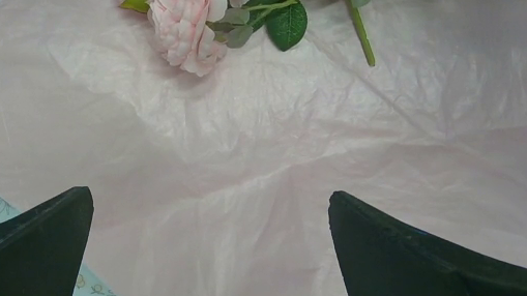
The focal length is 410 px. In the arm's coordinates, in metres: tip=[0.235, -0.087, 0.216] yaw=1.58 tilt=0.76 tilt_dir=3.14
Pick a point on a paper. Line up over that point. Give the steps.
Paper: at (212, 173)
Where the gripper would land: (210, 143)
Gap right in the image: about 0.002 m
Gap up in the image: about -0.025 m
Image right, in the arm's axes = (cos(yaw), sin(yaw)) = (cos(1.58), sin(1.58)) = (-0.009, 1.000)
Image up, in the arm's axes = (-sin(yaw), cos(yaw)) = (-1.000, -0.009)
Move = gap right * image right + gap up * image up = 0.002 * (-0.009, 1.000) + (-0.025) * (-1.000, -0.009) = (0.025, 0.002) m
New position = tip + move = (0.235, -0.087) + (0.025, 0.002) = (0.260, -0.085) m
Distance to move = sqrt(0.025^2 + 0.002^2) = 0.025 m
Lined up already (within 0.02 m)? 0.025 >= 0.02, so no
